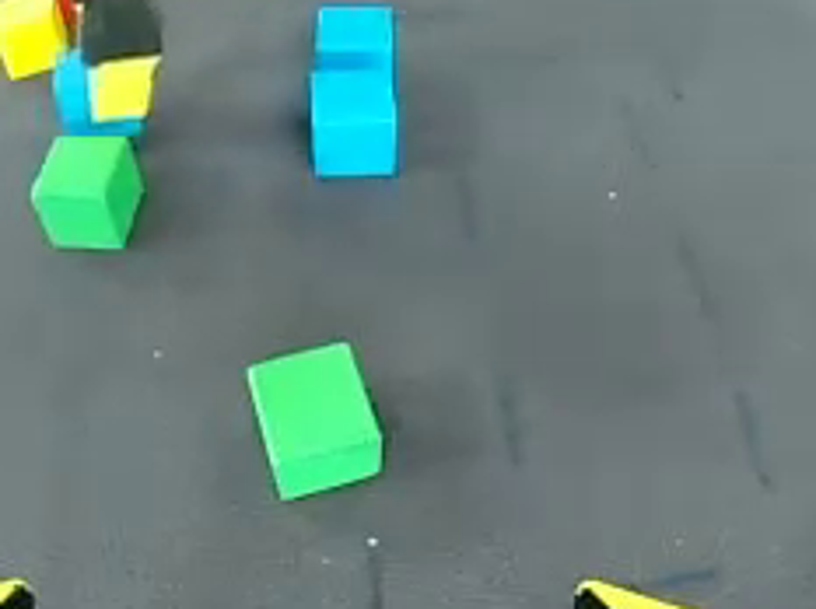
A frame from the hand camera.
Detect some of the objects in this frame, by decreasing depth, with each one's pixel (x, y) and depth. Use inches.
1. blue cube: [344, 36], 11.1 in
2. blue cube: [71, 96], 10.6 in
3. blue cube: [355, 120], 10.1 in
4. green cube: [89, 190], 9.5 in
5. yellow cube: [124, 89], 8.8 in
6. green cube: [320, 428], 7.6 in

